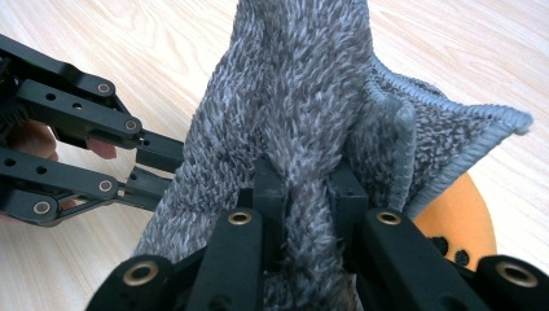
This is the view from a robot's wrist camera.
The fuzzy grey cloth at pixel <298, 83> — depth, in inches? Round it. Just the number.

3

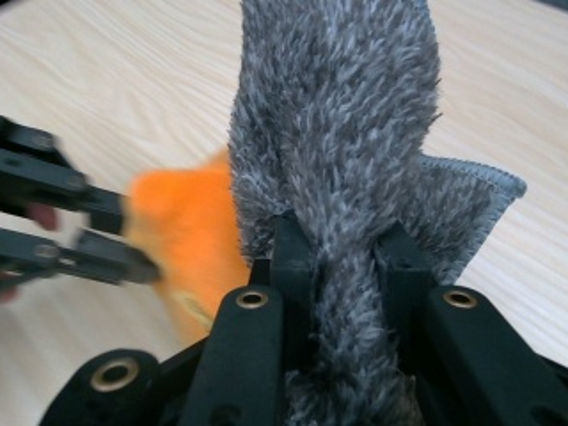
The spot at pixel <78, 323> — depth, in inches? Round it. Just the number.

10

